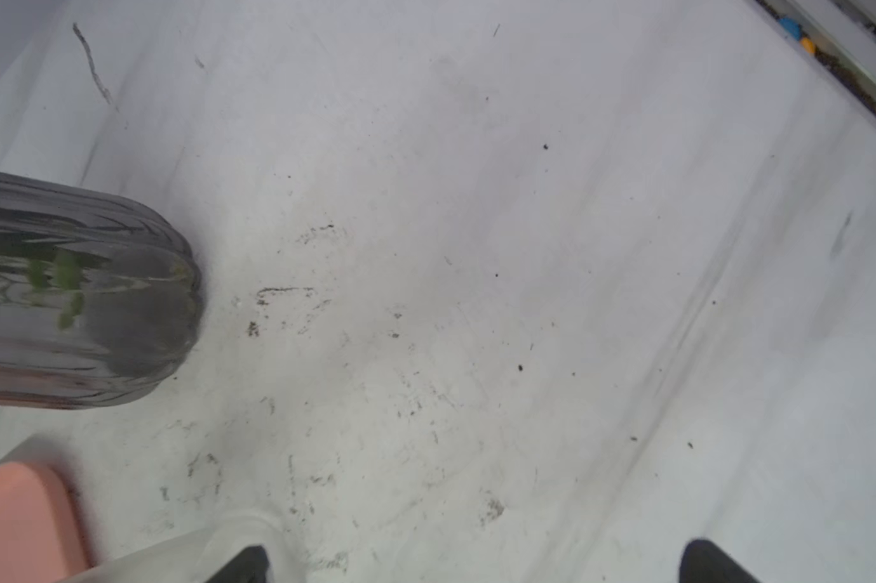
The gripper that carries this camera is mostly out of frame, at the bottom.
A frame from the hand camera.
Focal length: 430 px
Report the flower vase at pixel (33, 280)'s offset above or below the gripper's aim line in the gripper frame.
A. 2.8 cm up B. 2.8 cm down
A. 2.8 cm up

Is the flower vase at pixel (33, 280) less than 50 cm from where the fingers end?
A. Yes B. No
A. Yes

